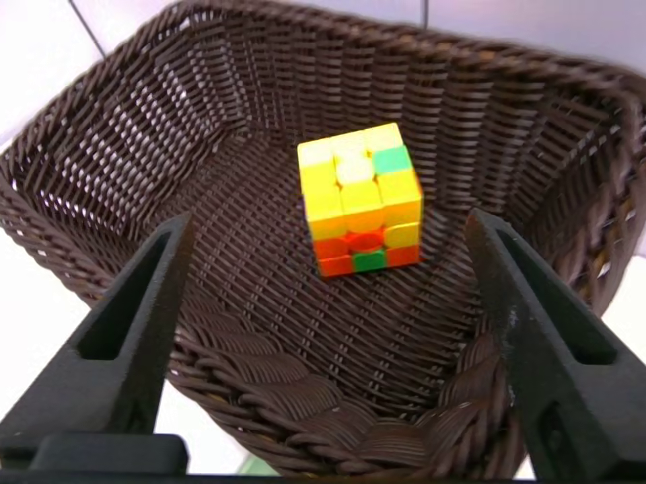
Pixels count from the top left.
ok so the spot at pixel column 87, row 58 and the spot at pixel column 293, row 319, which one is further away from the camera in this shot
Answer:
the spot at pixel column 87, row 58
ok so the spot at pixel column 403, row 92 and the spot at pixel column 98, row 187, which one is further away from the camera in this shot
Answer:
the spot at pixel column 98, row 187
ok so the spot at pixel column 217, row 327 and the dark basket at pixel column 260, row 281, which one is further away from the camera in this shot
Answer:
the dark basket at pixel column 260, row 281
ok so the spot at pixel column 642, row 166 and the spot at pixel column 85, row 226, which one is further away from the camera in this shot
Answer:
the spot at pixel column 85, row 226
